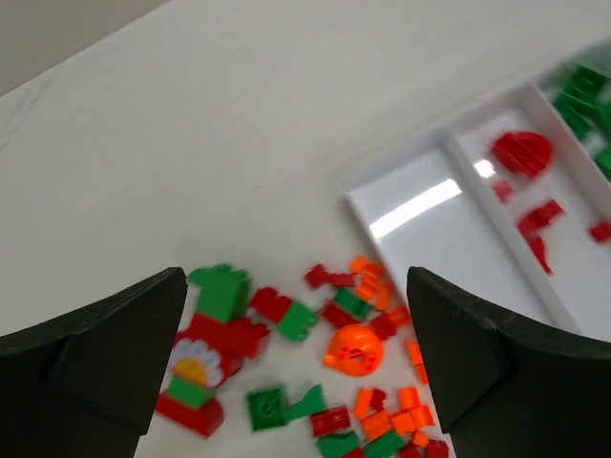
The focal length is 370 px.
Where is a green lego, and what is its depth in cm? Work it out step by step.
Location: (268, 405)
Edge pixels: (249, 411), (287, 405)
Size in pixels = √((287 − 249)² + (411 − 405)²) = 38 px
Actual size ≈ 3.4 cm
Distance from the camera = focal length × actual size / size in pixels = 370 × 3.4 / 38 = 33.1 cm
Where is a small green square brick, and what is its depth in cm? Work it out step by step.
Location: (192, 395)
Edge pixels: (169, 386), (207, 401)
Size in pixels = √((207 − 169)² + (401 − 386)²) = 41 px
Actual size ≈ 3.5 cm
Distance from the camera = focal length × actual size / size in pixels = 370 × 3.5 / 41 = 31.6 cm
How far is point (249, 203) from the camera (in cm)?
37.8
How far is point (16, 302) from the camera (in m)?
0.394
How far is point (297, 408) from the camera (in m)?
0.315
